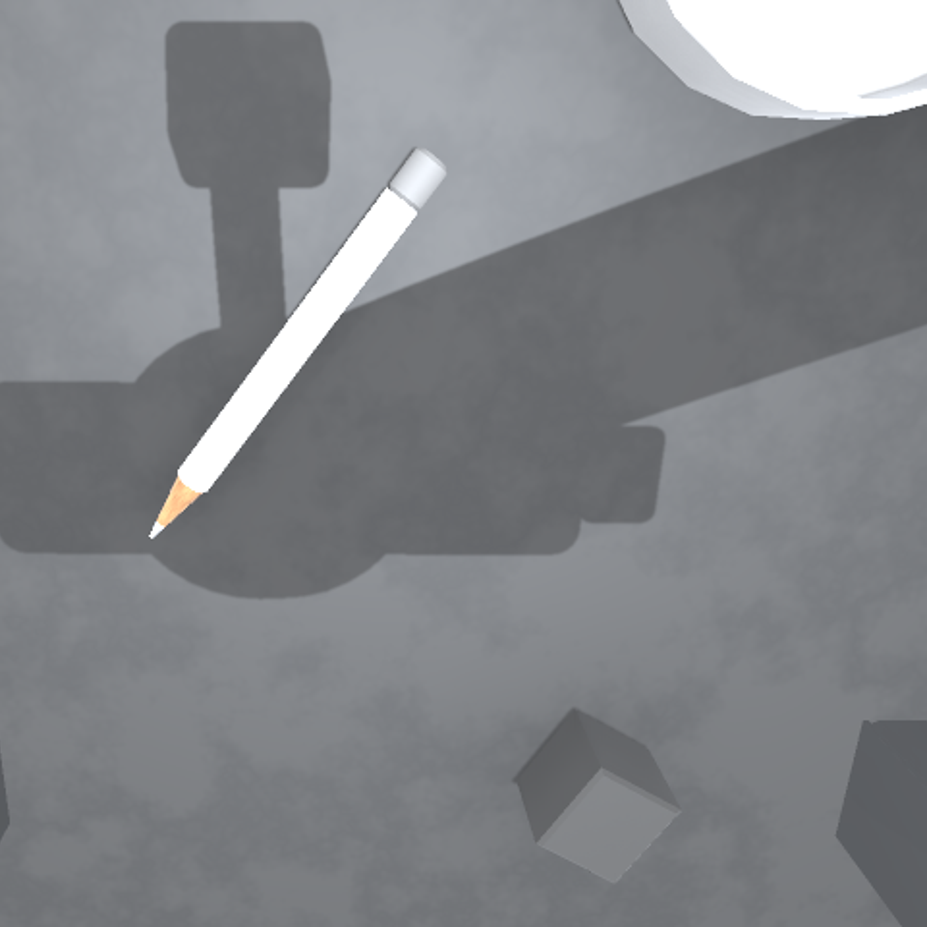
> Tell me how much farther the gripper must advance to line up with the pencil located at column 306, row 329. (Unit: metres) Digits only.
0.100
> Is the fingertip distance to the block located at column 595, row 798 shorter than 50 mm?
no
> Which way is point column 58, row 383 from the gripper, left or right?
left
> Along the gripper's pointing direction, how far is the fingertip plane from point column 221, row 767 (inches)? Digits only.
4.3
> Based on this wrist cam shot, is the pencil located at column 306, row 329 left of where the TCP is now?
yes
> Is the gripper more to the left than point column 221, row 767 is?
no
